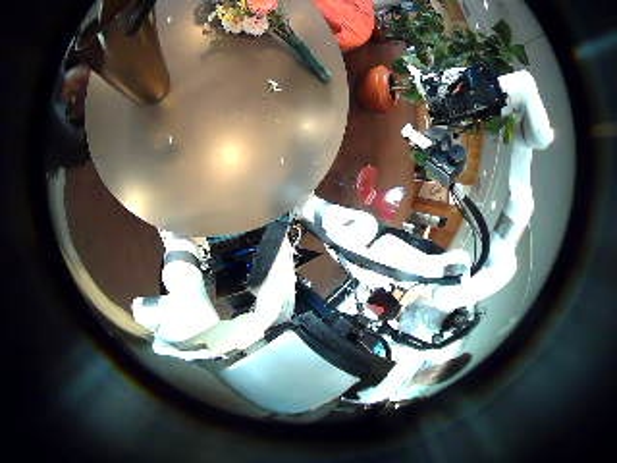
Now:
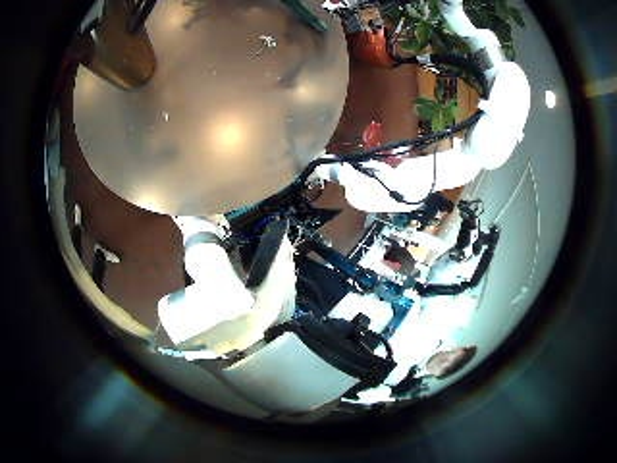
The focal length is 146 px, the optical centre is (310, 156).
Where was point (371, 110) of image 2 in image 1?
[368, 155]
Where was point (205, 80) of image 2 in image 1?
[214, 109]
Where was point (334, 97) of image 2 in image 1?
[332, 139]
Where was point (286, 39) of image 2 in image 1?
[292, 85]
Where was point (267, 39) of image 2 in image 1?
[273, 84]
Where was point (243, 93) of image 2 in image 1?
[247, 129]
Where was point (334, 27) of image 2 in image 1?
[338, 75]
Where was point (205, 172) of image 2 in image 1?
[198, 194]
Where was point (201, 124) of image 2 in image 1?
[203, 149]
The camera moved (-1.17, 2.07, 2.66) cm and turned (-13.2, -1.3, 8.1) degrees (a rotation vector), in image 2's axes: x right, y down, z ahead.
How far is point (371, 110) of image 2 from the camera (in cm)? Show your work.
In image 1: (368, 155)
Lens distortion: small
Corrected for the turn = (368, 155) rotated by (13.2, 1.3, -8.1) degrees = (371, 112)
Disparity in y = 112 − 110 = 2 px, too small to triangulate
Depth by eye ≈ 217.8 cm
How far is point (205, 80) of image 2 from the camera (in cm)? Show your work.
In image 1: (214, 109)
Lens distortion: too large to triangulate
Depth by eye ≈ 24.4 cm
